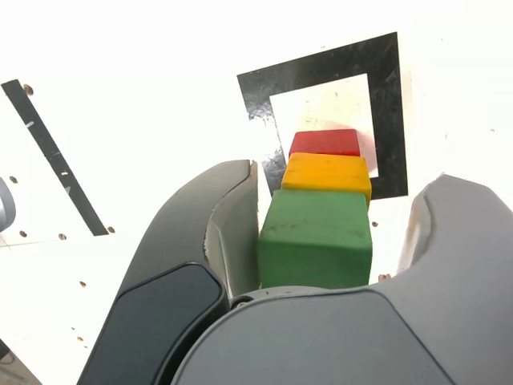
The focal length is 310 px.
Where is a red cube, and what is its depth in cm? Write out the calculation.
Position in the image: (324, 143)
Opposite edges: (292, 142), (358, 142)
Apparent size = 358 - 292 = 66 px
Real size ≈ 4.0 cm
Distance from the camera = focal length × real size / apparent size = 310 × 4.0 / 66 = 18.8 cm
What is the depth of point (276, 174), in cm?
23.3
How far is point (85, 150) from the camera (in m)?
0.26
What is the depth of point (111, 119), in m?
0.24
